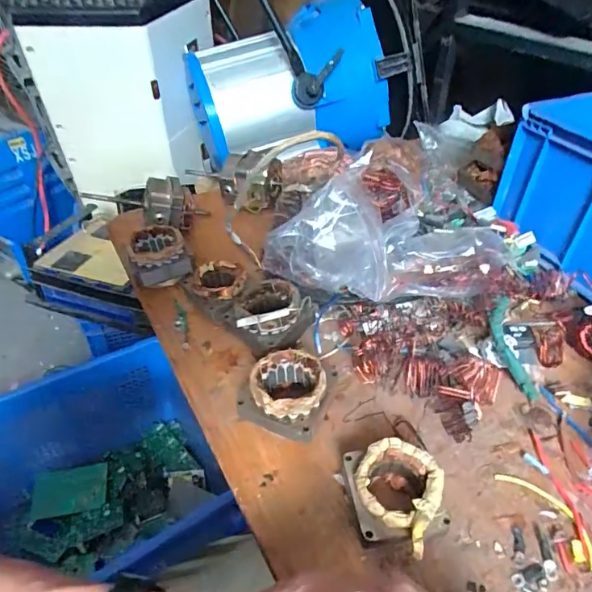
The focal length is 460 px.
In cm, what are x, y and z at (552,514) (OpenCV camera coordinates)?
(22.1, 18.9, 39.7)

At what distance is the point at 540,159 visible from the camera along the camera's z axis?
23.71 inches

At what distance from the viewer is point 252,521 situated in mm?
396

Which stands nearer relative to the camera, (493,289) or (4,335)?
(493,289)

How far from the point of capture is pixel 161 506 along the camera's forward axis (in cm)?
102.7

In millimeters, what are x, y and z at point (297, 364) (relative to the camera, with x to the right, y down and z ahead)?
(1, 70, 474)

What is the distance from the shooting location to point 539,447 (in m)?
0.45

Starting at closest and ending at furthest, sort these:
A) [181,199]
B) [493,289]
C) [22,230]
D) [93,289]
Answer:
[493,289]
[181,199]
[93,289]
[22,230]

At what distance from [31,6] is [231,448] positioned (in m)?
1.09

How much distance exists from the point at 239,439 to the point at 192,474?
688mm

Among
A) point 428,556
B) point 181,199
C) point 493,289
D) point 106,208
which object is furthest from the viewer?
point 106,208

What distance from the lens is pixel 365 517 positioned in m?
0.36

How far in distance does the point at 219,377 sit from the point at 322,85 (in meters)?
0.74

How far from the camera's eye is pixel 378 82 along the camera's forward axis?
1.02 meters

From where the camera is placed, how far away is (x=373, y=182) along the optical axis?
676 millimetres

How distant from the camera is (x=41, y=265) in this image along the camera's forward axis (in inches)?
42.75

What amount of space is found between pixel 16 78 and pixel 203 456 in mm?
1104

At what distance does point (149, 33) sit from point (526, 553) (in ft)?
3.89

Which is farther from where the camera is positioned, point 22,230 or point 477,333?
point 22,230

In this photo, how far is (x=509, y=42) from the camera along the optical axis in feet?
3.41

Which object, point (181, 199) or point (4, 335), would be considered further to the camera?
point (4, 335)

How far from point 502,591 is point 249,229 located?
1.846 ft

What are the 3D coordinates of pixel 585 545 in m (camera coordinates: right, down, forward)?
(0.237, 0.205, 0.378)
